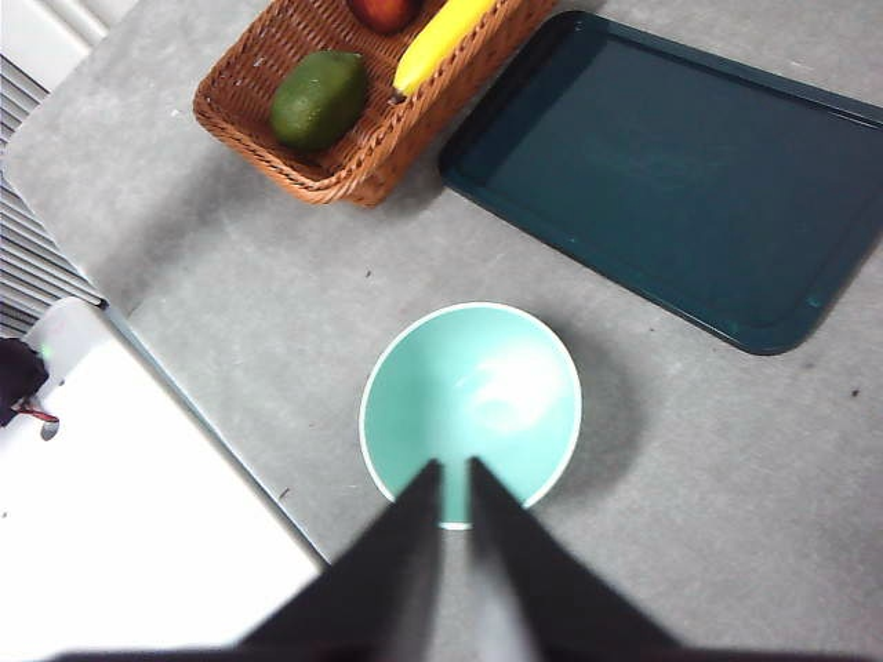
How far is the teal bowl @ x=476, y=382 from the end of the gripper fingers? I need it in meters. Number only.
0.259
From the fingertips, how far forward (along the gripper axis) is the avocado @ x=320, y=99? I need it in meters. Number only.
0.393
Would the dark tray @ x=712, y=182 remain out ahead of the end effector after it moves 0.1 metres forward?
yes
How far do I need to slide sideways to line up with the avocado @ x=320, y=99? I need it in meters. Number only. Use signs: + is right.
-0.098
How far is the banana @ x=428, y=55 from the end of the gripper fingers? I need it in meters. Number only.
0.376
